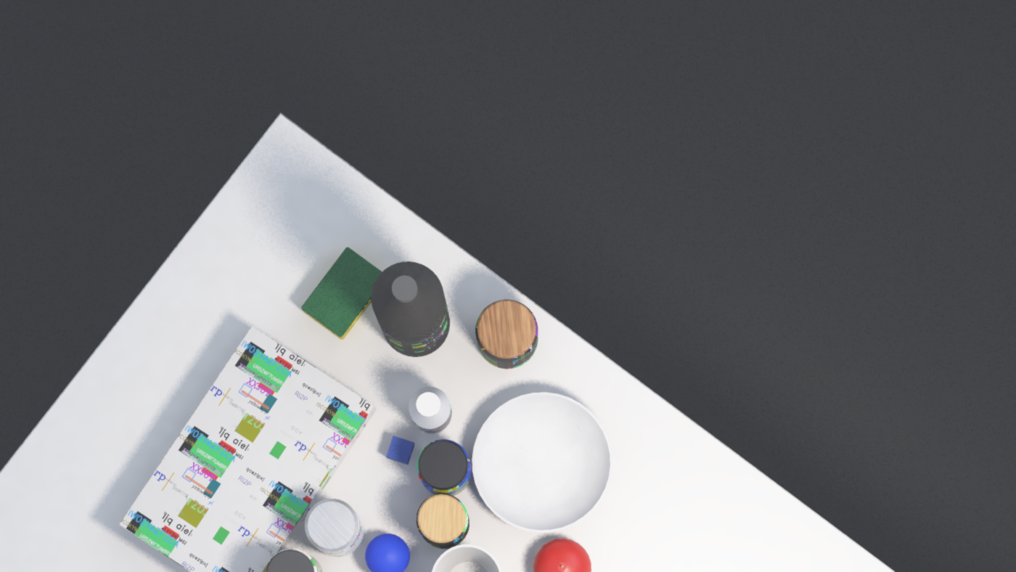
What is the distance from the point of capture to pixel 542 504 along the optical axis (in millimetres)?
3592

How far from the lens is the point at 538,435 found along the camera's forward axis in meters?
3.608

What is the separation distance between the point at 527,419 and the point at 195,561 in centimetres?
45.4

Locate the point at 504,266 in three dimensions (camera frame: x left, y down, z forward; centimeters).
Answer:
(0.6, -3.1, 441.4)

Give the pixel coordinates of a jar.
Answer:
[506, 334]

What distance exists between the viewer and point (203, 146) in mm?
4446

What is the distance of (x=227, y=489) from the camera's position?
3554 mm

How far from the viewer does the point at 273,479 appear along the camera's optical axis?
139.96 inches

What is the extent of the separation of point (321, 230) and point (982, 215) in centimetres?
124.3

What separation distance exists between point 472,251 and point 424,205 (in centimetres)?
10.4

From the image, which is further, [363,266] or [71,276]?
[71,276]

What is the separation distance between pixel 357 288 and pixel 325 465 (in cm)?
23.1

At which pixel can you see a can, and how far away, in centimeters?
(334, 528), 347.6 centimeters

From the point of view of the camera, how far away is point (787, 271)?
14.460 feet

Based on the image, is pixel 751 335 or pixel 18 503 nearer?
pixel 18 503

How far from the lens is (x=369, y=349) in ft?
11.911

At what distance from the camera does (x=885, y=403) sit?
4376mm

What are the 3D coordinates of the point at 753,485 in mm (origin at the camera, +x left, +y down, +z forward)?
(-312, 253, 3600)
